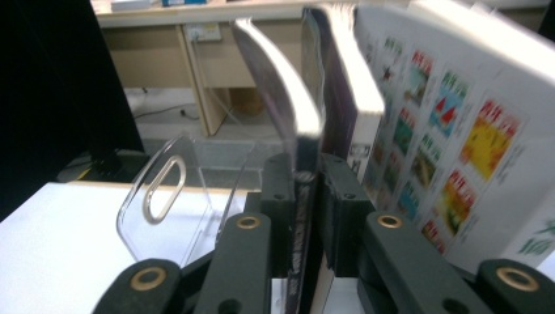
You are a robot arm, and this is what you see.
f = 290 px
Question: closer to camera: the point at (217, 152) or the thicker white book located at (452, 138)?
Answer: the thicker white book located at (452, 138)

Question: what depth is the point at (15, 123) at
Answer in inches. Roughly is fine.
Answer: 47 in

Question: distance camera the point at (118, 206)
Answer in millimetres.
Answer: 440 mm

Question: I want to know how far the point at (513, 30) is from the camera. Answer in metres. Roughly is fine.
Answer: 0.13 m

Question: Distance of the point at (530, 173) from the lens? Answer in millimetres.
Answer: 94 mm

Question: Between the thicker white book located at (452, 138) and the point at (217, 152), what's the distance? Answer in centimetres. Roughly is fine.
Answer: 25 cm

